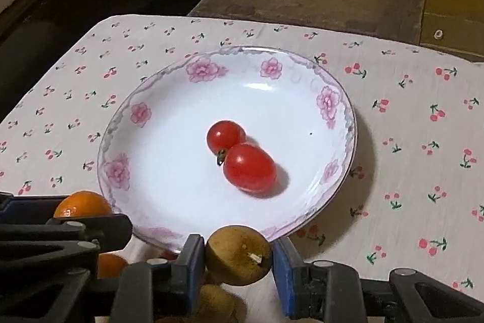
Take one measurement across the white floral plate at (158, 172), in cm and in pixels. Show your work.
Actual span ≈ 18.3 cm
Edges: (98, 162), (356, 129)
Span in the image = √((356 - 98)² + (162 - 129)²) = 260 px
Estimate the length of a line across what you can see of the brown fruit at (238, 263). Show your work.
Actual span ≈ 2.3 cm
Edges: (238, 225), (238, 285)
Span in the image = 285 - 225 = 60 px
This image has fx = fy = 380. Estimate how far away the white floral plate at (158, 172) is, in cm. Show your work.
Distance from the camera = focal length × actual span / span in the image = 380 × 18.3 / 260 = 26.7 cm
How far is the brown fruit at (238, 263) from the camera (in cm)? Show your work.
Distance from the camera = focal length × actual span / span in the image = 380 × 2.3 / 60 = 14.6 cm
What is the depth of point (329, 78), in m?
0.271
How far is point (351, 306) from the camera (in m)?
0.075
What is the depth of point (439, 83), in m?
0.282
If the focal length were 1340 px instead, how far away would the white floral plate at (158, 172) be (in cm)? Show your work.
Distance from the camera = focal length × actual span / span in the image = 1340 × 18.3 / 260 = 94.3 cm
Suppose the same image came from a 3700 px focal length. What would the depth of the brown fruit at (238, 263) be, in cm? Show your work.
Distance from the camera = focal length × actual span / span in the image = 3700 × 2.3 / 60 = 141.8 cm
